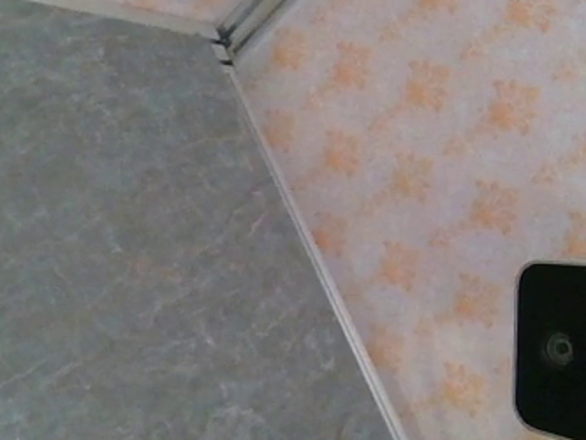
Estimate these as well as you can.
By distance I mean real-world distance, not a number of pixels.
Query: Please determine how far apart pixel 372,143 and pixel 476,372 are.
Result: It's about 0.262 metres.
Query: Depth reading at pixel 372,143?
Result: 0.749 metres.
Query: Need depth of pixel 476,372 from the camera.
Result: 0.684 metres from the camera.
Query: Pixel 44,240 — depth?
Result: I'd estimate 0.495 metres.
